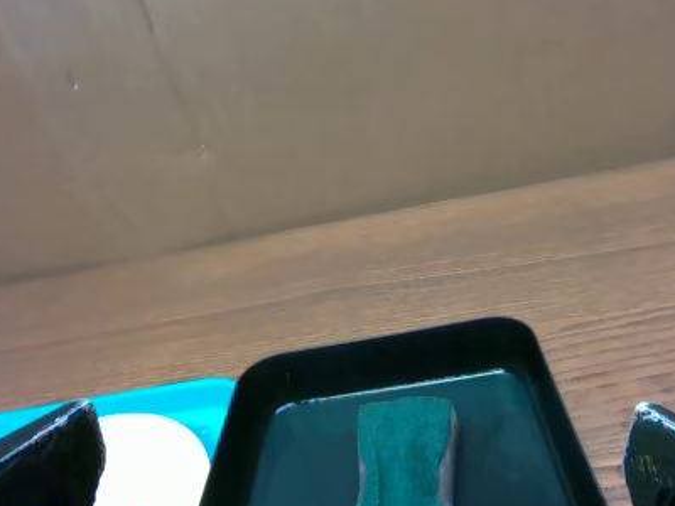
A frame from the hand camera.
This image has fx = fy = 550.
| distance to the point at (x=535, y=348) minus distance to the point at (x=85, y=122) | -285 mm |
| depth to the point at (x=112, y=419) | 382 mm |
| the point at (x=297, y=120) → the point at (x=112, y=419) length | 343 mm |
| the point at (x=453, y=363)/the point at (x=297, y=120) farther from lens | The point at (x=297, y=120) |
